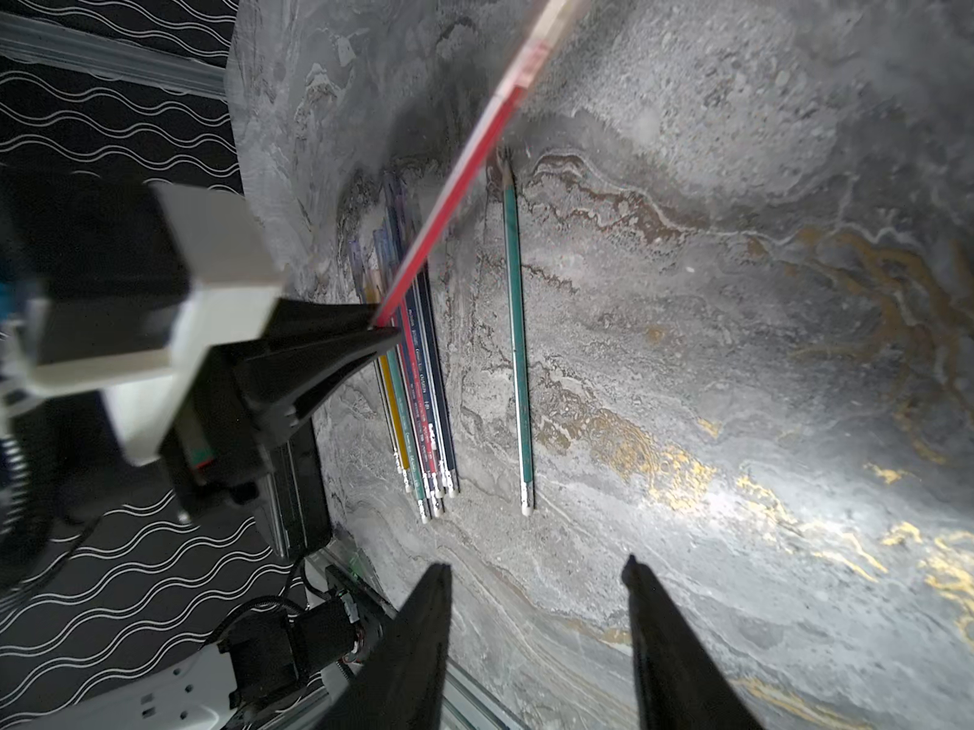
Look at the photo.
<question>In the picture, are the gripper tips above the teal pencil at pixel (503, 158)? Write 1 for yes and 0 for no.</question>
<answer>0.</answer>
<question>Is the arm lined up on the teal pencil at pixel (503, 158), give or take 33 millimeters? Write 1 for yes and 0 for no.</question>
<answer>0</answer>
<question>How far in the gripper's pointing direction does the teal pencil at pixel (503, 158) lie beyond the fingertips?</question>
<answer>That'd be 17.4 centimeters.</answer>
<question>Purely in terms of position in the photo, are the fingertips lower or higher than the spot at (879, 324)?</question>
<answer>In the photo, the fingertips appear lower than the spot at (879, 324).</answer>
